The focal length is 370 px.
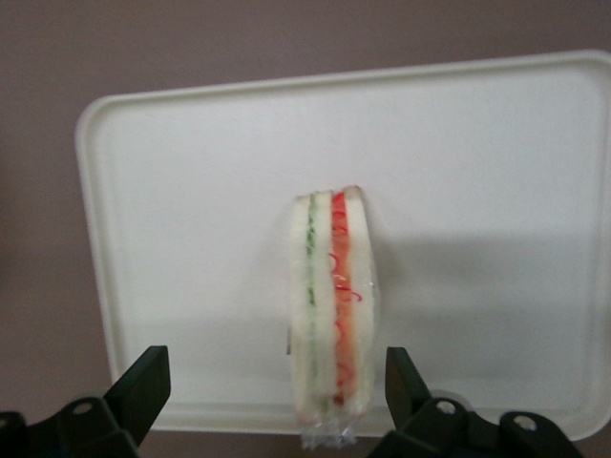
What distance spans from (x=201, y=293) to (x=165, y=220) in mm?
63

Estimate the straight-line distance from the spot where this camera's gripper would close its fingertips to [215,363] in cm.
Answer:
15.9

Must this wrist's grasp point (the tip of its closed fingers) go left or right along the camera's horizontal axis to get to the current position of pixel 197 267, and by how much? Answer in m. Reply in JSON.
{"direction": "left", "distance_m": 0.075}

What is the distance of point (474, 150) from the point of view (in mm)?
253

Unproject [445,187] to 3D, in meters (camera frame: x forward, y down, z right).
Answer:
(0.259, -0.033, 0.096)

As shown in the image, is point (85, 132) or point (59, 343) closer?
point (85, 132)

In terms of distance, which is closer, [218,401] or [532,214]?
[532,214]

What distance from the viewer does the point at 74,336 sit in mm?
316

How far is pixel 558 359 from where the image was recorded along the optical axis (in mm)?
268

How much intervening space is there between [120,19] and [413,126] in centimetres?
22.7

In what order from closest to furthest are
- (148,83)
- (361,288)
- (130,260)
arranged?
(361,288), (148,83), (130,260)

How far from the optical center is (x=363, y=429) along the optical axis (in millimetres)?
292

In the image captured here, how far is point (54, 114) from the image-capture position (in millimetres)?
287

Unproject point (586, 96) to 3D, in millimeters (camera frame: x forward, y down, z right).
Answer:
(239, -89, 181)

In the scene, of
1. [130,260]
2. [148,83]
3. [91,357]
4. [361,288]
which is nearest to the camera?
[361,288]

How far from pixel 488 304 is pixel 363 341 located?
0.123 meters

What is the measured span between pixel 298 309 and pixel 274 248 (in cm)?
7.9

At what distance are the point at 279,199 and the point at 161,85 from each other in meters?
0.122

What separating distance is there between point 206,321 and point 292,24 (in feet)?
0.754

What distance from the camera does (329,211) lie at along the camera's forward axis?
0.821 ft

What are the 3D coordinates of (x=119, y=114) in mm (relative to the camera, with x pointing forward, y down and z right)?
(279, -90, -143)

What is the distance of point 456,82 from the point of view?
0.248 metres

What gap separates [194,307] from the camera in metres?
0.295

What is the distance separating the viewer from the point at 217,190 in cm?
27.8

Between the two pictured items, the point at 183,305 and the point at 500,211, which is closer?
the point at 500,211

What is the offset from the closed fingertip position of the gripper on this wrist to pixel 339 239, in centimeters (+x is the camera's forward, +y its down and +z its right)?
(6.8, -4.9, 3.2)

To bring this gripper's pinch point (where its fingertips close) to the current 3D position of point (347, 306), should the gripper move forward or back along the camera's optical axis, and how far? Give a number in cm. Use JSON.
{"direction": "forward", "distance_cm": 4.3}
